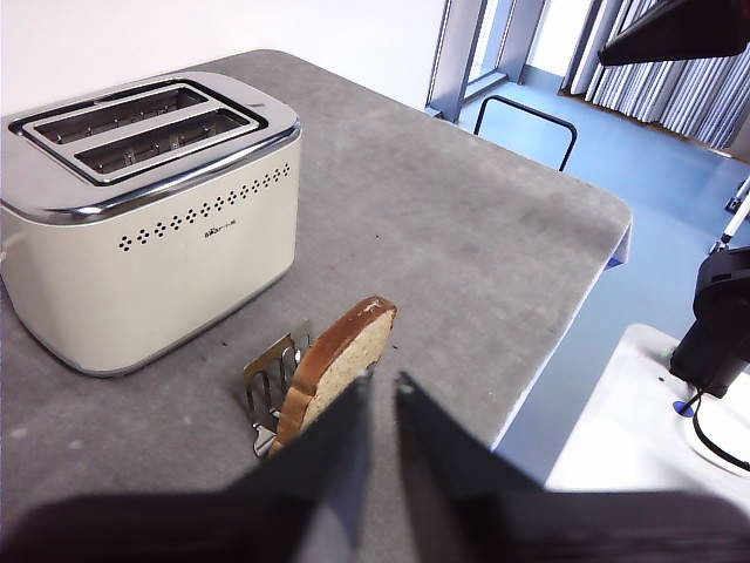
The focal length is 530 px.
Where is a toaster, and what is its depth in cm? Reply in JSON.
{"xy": [154, 224], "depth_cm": 37.9}
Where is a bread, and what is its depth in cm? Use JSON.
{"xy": [342, 358], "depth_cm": 33.3}
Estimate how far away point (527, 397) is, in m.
0.551
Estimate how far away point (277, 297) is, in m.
0.563
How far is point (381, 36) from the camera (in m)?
1.487
